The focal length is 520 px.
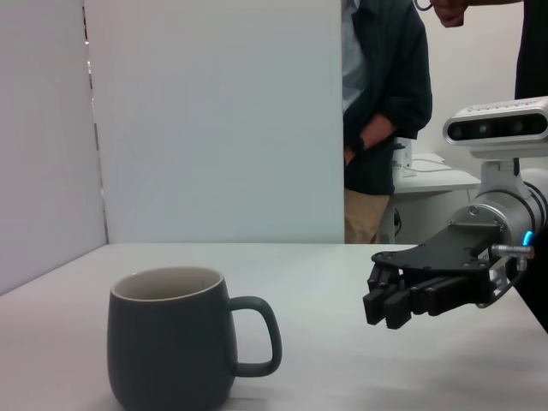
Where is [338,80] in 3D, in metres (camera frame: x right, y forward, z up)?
(0.101, 0.750, 0.182)

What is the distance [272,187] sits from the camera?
2.609ft

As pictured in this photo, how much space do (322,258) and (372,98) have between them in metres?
0.59

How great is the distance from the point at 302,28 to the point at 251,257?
1.091ft

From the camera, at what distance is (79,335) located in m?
0.50

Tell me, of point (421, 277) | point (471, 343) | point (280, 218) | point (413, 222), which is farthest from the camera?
point (413, 222)

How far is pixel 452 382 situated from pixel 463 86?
181.9 centimetres

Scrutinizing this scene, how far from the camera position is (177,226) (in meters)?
0.83

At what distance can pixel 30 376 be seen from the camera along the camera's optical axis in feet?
1.40

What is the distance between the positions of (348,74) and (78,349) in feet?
3.00

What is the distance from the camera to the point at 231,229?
818 mm

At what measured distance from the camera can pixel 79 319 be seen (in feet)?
1.77

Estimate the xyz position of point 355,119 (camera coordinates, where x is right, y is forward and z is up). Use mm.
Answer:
(201, 1203, 204)

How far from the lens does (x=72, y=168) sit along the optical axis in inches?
29.77

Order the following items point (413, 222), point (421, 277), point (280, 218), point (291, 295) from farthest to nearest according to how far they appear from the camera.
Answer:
point (413, 222) > point (280, 218) > point (291, 295) > point (421, 277)

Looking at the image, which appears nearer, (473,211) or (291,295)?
(473,211)

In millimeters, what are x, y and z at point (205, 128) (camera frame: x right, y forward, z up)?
(-96, 791, 120)

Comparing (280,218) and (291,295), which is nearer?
(291,295)

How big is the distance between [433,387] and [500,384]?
0.05 meters

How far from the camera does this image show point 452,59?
199.1 cm

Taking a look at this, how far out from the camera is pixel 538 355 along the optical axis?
16.87 inches

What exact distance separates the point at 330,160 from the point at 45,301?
16.78 inches

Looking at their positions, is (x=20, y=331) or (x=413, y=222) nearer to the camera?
(x=20, y=331)
